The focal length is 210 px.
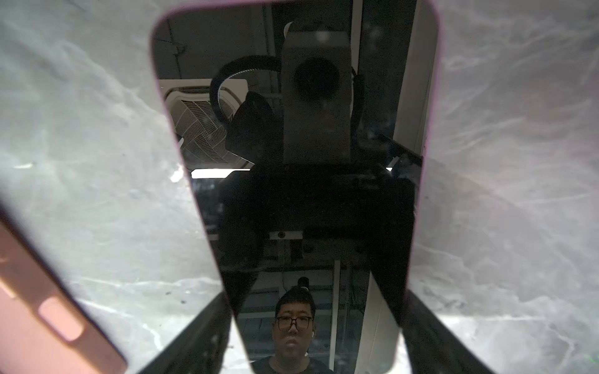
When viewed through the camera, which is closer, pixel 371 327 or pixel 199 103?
pixel 199 103

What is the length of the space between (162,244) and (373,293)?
3.25 inches

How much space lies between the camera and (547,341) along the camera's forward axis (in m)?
0.103

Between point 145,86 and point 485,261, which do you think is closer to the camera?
point 145,86

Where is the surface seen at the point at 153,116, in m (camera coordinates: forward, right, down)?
(0.061, -0.046, -0.018)

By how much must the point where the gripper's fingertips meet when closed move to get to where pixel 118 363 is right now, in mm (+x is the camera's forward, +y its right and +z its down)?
(6, -92, 31)

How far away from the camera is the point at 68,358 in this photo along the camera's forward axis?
96 mm

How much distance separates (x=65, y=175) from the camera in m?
0.067

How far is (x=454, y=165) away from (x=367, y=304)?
2.34 inches

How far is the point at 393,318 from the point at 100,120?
0.120m

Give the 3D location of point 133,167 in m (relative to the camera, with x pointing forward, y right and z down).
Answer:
(0.066, -0.057, -0.004)

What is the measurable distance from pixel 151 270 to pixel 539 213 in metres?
0.146

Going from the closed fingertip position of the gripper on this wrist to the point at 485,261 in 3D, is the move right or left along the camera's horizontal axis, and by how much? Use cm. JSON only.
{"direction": "right", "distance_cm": 6.9}

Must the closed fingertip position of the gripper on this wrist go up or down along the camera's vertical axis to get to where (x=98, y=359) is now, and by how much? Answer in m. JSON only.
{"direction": "down", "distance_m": 0.027}

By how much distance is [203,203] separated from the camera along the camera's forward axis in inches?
2.78

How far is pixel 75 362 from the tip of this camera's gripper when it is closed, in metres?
0.111

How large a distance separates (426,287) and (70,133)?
0.433 ft

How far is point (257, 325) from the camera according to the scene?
0.088m

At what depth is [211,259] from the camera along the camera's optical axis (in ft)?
0.257

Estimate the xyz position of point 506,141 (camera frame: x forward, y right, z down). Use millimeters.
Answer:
(65, 60, -12)

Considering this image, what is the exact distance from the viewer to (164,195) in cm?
7.0

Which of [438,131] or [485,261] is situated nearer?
[438,131]

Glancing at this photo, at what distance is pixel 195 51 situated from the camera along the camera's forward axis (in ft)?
0.184

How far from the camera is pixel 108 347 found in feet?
0.318
